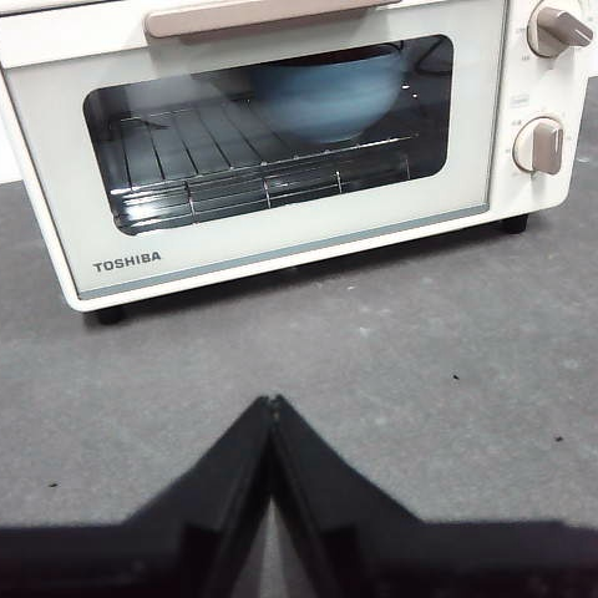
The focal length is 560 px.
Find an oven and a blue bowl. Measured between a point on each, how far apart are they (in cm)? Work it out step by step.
Oven: pixel (272, 136), depth ≈ 34.9 cm
Blue bowl: pixel (325, 91), depth ≈ 34.2 cm
Offset across the image ≈ 4.1 cm
Depth offset = 34.9 − 34.2 = 0.7 cm
Distance = √(offset across the image² + depth offset²) = √(4.1² + 0.7²) = 4.2 cm
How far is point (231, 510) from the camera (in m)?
0.082
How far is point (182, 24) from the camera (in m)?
0.292
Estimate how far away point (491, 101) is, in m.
0.369
